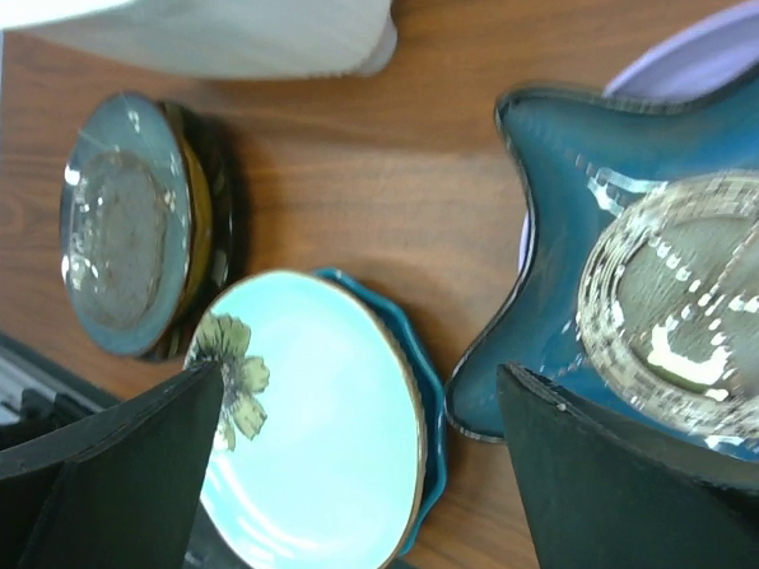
From the lens, the lilac plate at (709, 54) is about 0.20 m away.
From the lens, the flower at (222, 336) is about 0.35 m away.
From the lens, the blue star-shaped plate at (629, 306) is about 0.22 m away.
With respect to the gripper tips, the lateral displacement of the blue star-shaped plate at (629, 306) is 0.12 m right.
Lining my fingers up with the flower at (222, 336) takes a sideways move of 0.10 m left.
